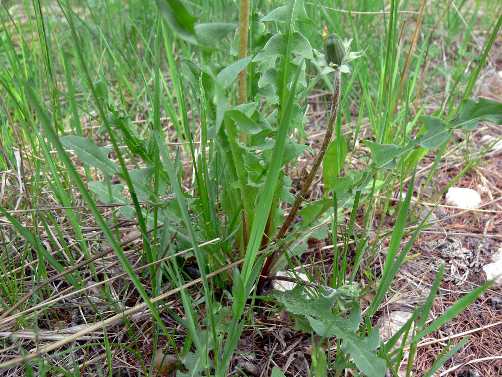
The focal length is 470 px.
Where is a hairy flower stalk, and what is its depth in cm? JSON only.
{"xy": [339, 66], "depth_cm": 21.4}
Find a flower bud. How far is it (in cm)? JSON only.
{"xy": [333, 48], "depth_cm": 21.3}
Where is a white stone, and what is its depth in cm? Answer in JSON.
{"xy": [286, 284], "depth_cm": 27.0}
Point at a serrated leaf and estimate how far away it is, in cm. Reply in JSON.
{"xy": [91, 154], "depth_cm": 20.8}
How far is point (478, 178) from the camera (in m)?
0.346
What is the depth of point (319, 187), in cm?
34.0
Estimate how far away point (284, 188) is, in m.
0.250
